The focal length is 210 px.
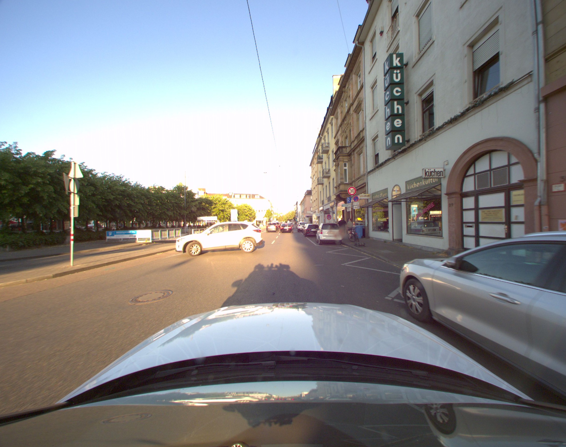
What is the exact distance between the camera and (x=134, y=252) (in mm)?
12833

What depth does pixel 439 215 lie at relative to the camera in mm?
9113

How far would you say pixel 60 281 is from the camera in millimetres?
6534

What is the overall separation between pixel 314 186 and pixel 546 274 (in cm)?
5182

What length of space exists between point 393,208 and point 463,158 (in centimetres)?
557

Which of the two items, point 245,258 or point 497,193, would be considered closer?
point 497,193

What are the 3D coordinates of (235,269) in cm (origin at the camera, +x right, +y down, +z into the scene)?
(-175, 158, 721)

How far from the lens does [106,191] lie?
23264 millimetres

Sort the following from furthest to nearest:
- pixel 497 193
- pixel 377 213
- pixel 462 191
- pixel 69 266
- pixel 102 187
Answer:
pixel 102 187 → pixel 377 213 → pixel 69 266 → pixel 462 191 → pixel 497 193

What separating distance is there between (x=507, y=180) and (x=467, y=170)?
159cm

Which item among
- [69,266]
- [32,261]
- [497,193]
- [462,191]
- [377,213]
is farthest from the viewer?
[377,213]

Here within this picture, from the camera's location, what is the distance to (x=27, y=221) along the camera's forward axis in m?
15.2

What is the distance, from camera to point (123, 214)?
25.5m

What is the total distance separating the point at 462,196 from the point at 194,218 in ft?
131

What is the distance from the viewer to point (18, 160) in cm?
1500

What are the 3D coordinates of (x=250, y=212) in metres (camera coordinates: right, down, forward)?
(-10.74, -2.93, 62.19)

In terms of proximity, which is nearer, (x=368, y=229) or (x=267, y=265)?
(x=267, y=265)

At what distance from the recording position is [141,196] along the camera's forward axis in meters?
28.9

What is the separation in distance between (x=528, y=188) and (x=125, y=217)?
33.9 metres

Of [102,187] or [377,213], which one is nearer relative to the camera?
[377,213]

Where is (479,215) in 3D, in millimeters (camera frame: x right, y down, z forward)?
(6719, -216, 7377)

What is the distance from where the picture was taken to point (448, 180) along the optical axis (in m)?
8.43

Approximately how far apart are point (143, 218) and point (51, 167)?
1255 centimetres
